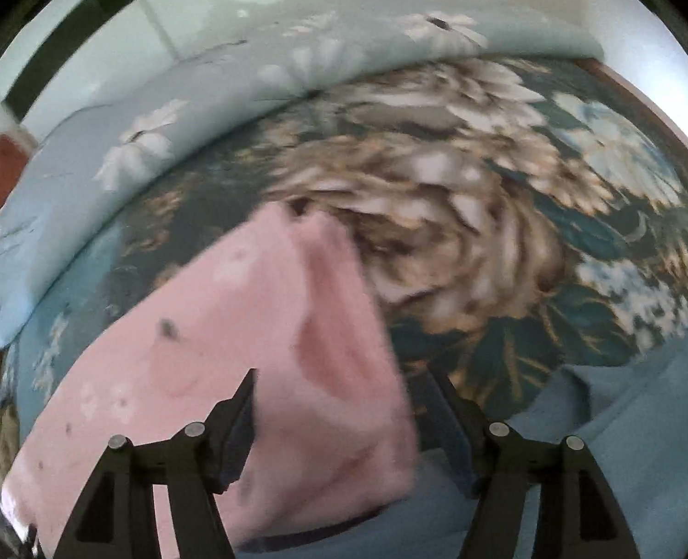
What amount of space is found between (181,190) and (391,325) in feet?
0.936

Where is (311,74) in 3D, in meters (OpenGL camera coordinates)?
(-0.040, 0.254, -0.278)

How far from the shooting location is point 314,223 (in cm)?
16.3

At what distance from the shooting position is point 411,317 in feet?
0.512

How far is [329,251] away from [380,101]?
9.01 inches

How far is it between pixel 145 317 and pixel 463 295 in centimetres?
20.8

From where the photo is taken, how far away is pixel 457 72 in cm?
28.4

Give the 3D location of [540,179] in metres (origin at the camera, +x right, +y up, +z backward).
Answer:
(0.163, 0.086, -0.182)

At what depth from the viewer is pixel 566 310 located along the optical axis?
13.4 cm

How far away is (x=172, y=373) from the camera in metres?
0.138

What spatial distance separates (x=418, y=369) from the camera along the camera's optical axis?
5.58 inches

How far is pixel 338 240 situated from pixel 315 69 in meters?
0.260

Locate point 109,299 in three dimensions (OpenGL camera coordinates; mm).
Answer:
(-253, -16, -226)

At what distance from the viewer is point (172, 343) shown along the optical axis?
145 millimetres

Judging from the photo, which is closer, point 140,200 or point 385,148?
point 385,148

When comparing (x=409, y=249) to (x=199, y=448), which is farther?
(x=409, y=249)

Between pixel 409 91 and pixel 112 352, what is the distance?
397 mm

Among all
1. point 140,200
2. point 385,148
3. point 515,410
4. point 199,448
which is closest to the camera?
point 199,448

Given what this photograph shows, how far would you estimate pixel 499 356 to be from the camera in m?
0.134

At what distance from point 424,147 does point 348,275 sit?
149 millimetres

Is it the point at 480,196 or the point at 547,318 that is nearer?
the point at 547,318

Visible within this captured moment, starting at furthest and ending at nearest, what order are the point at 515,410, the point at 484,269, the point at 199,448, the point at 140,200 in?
1. the point at 140,200
2. the point at 484,269
3. the point at 515,410
4. the point at 199,448

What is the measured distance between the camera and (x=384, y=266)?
0.577 ft
